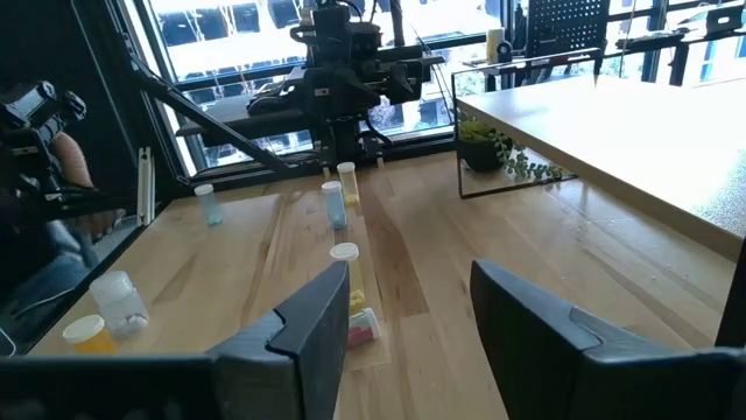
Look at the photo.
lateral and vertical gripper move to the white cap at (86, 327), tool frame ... left 25 cm / down 14 cm
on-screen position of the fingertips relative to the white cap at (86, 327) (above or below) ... above
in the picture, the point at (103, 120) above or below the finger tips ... above
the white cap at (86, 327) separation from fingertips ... 32 cm
